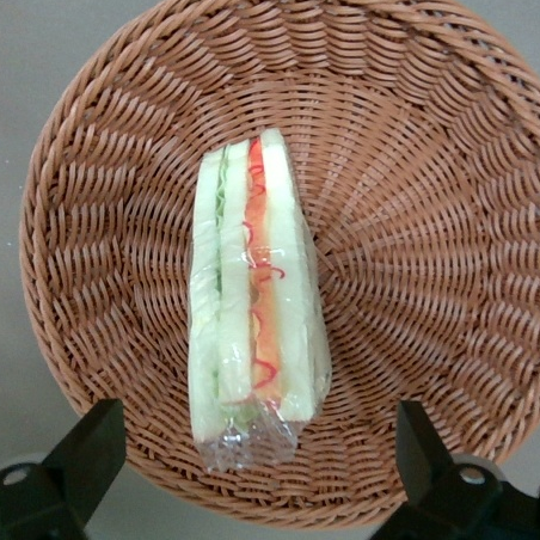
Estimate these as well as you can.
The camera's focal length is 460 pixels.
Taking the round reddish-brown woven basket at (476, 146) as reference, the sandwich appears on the left side in the photo.
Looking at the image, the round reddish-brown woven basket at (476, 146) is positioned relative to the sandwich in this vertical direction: up.
